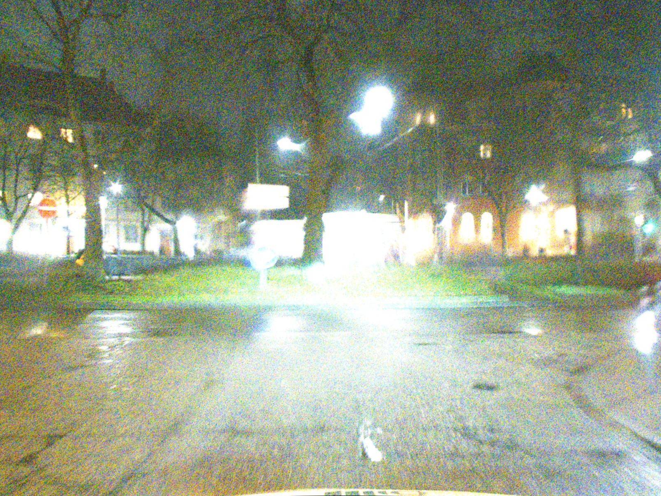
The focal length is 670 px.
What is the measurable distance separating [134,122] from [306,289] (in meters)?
7.88

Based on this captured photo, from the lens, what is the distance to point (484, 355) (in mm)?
9227

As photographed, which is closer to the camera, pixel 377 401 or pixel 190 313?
pixel 377 401

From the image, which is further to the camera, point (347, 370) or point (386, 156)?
point (386, 156)

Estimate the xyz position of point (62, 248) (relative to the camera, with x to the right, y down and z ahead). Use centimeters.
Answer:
(-762, 2, 1909)

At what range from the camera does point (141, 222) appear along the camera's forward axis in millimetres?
69650

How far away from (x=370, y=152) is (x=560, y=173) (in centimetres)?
719

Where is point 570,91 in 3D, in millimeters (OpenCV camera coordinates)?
(7640, -4741, 21061)

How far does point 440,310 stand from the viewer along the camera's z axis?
17.0m

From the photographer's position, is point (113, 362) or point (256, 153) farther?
point (256, 153)

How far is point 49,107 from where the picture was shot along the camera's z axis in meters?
20.4

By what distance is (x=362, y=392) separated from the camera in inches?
281

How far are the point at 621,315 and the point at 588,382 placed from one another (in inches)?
38.2

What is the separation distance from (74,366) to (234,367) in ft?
7.32

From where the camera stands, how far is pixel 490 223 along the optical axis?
7051 centimetres

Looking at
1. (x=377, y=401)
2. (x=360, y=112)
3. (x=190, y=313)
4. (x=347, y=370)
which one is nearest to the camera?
(x=377, y=401)

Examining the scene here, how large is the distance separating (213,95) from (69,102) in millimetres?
4383

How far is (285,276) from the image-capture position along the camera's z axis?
58.1ft

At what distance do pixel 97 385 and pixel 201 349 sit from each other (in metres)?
2.57

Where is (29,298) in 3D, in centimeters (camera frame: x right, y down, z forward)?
(-840, 134, 1881)

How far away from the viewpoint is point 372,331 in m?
11.9

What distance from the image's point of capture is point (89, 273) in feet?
67.1

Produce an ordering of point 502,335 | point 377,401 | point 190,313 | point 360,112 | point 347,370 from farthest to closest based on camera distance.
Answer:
point 360,112 → point 190,313 → point 502,335 → point 347,370 → point 377,401
